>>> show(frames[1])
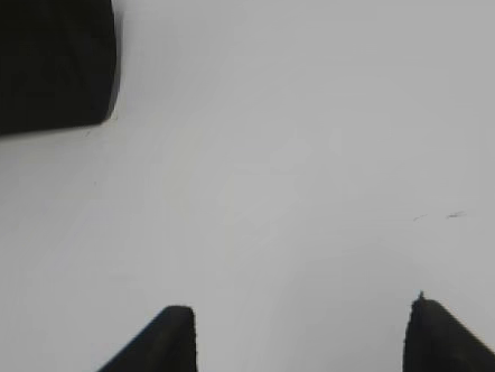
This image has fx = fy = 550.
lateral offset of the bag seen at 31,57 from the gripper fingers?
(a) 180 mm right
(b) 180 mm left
(b) 180 mm left
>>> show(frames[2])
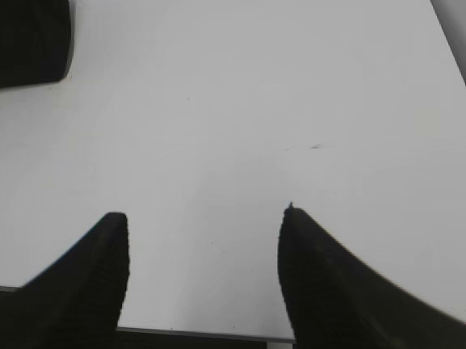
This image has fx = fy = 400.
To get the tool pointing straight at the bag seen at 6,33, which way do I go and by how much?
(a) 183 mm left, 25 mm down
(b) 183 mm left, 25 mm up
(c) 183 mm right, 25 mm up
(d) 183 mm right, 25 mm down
(b) 183 mm left, 25 mm up
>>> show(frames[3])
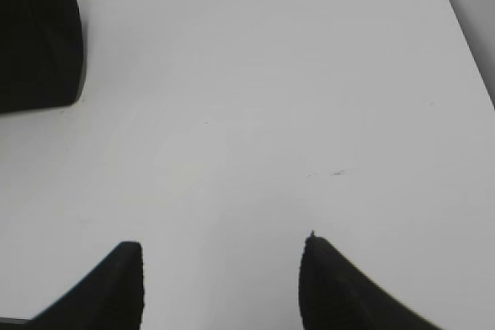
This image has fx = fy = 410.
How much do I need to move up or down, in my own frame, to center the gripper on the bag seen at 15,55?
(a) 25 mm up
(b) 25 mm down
(a) 25 mm up
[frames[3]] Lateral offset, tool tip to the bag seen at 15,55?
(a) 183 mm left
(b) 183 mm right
(a) 183 mm left
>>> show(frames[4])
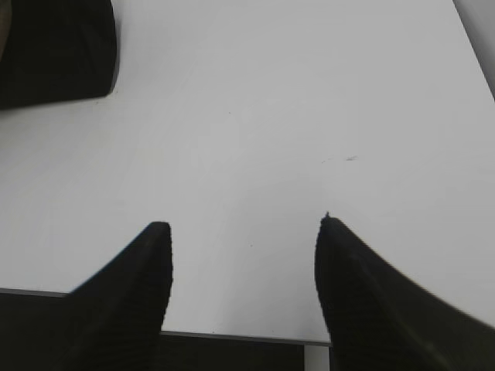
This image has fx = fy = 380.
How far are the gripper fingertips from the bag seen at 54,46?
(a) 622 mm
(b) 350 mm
(b) 350 mm
